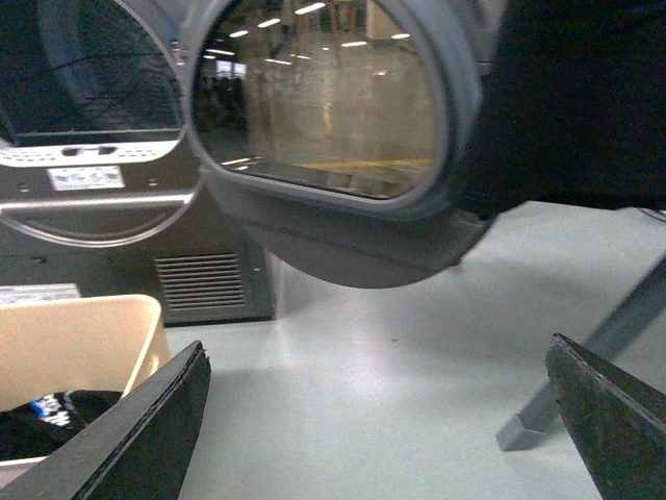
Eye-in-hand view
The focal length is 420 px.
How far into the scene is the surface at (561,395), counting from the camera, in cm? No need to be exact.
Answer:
Estimated at 9 centimetres.
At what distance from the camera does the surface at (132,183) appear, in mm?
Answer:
It's 769 millimetres away.
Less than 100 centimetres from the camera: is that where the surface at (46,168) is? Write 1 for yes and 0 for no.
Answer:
1
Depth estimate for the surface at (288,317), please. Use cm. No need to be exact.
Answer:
Roughly 92 centimetres.
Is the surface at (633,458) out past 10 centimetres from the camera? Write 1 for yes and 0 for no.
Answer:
0
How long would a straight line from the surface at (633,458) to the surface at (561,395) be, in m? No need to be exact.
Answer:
Roughly 0.02 metres.
